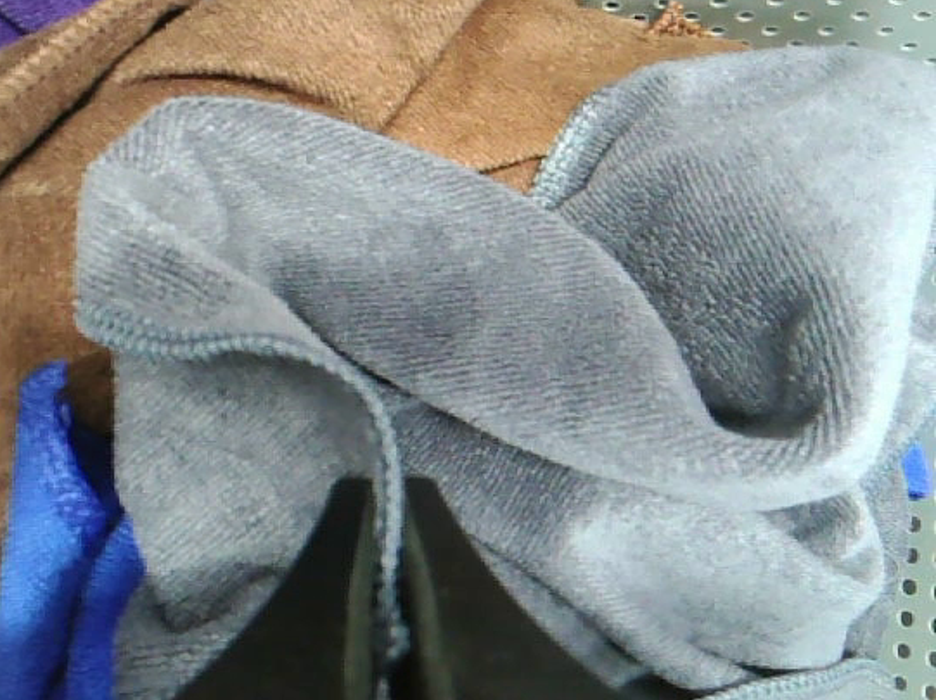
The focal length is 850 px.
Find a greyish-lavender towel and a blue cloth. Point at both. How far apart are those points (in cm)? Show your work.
Greyish-lavender towel: pixel (653, 367), depth ≈ 15.2 cm
Blue cloth: pixel (73, 569), depth ≈ 14.0 cm
Gap across the image ≈ 10.4 cm
Depth gap = 15.2 − 14.0 = 1.2 cm
Total distance = √(gap across the image² + depth gap²) = √(10.4² + 1.2²) = 10.5 cm
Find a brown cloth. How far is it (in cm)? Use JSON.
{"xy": [457, 47], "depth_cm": 19.7}
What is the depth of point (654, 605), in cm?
18.3
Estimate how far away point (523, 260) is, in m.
0.164
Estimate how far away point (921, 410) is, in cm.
21.2
